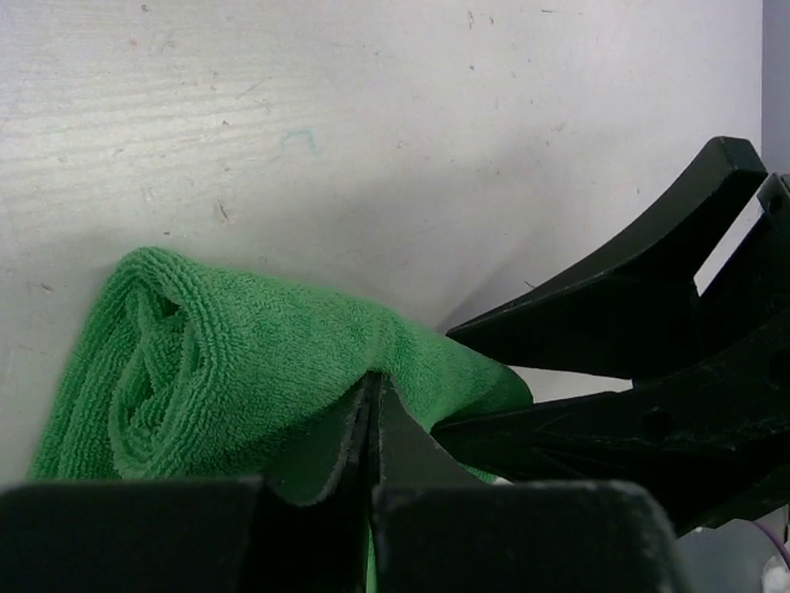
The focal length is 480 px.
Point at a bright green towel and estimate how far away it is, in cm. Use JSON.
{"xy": [195, 367], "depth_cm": 11.3}
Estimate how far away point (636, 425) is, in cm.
12.3
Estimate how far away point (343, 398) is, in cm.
12.1
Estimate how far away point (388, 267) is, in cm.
19.0
